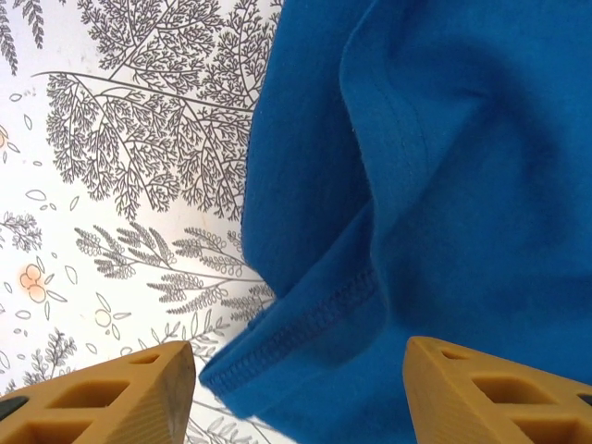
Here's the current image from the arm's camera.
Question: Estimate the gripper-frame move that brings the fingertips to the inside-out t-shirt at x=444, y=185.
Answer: 0.045 m to the right, 0.034 m up, 0.037 m forward.

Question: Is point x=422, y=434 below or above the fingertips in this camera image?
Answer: Below.

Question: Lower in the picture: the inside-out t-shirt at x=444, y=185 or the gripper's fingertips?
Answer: The gripper's fingertips.

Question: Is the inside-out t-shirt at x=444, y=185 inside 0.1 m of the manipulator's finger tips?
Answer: Yes.

